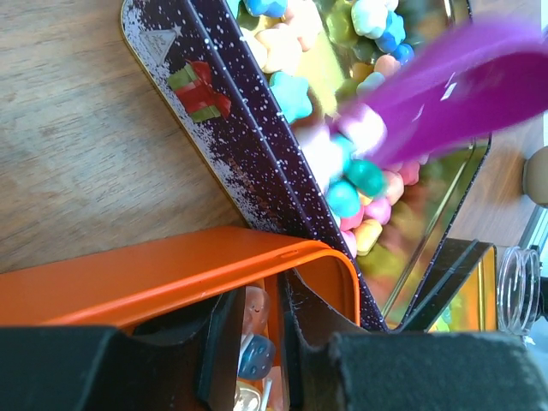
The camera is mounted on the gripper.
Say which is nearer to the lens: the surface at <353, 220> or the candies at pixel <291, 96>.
The candies at pixel <291, 96>
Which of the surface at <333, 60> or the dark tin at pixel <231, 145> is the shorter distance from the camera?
The dark tin at pixel <231, 145>
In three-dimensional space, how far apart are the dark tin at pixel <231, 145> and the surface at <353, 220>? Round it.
About 9 cm
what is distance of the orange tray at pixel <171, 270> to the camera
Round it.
About 9 cm
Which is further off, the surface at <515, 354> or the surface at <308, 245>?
The surface at <308, 245>
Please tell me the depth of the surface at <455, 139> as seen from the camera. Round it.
About 18 cm
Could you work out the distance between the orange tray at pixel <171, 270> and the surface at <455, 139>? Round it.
About 16 cm
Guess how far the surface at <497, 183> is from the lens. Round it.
About 43 cm
